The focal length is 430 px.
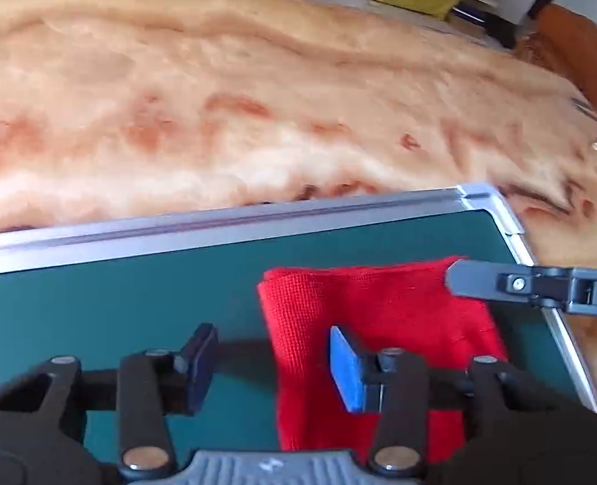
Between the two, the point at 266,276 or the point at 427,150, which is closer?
the point at 266,276

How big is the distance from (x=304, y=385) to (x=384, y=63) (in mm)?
329

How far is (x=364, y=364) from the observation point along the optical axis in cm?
10.3

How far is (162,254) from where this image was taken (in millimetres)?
186

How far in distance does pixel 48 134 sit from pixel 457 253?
0.858ft

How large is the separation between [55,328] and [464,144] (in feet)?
1.122

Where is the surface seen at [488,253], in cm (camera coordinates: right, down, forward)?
(12.9, 0.8, 26.5)

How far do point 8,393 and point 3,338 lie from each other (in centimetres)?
9.3

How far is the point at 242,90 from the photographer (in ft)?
0.953

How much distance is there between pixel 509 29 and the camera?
2155 millimetres

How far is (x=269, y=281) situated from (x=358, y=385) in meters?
0.087

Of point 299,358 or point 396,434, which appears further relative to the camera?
point 299,358

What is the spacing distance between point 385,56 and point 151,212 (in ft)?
0.973

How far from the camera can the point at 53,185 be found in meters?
0.197

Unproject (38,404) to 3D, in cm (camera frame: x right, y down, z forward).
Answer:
(-5.5, 3.5, 7.3)

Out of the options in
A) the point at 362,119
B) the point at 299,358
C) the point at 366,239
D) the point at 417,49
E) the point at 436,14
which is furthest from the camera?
the point at 436,14

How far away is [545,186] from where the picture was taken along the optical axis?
14.60 inches

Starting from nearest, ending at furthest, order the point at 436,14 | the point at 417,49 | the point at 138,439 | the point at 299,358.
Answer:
the point at 138,439 < the point at 299,358 < the point at 417,49 < the point at 436,14

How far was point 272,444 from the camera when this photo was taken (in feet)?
0.518

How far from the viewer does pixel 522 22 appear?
221.8 cm

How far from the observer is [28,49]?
23.7 cm

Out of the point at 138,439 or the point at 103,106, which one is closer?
the point at 138,439

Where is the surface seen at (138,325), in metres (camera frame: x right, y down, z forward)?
(-0.067, 0.035, 0.165)
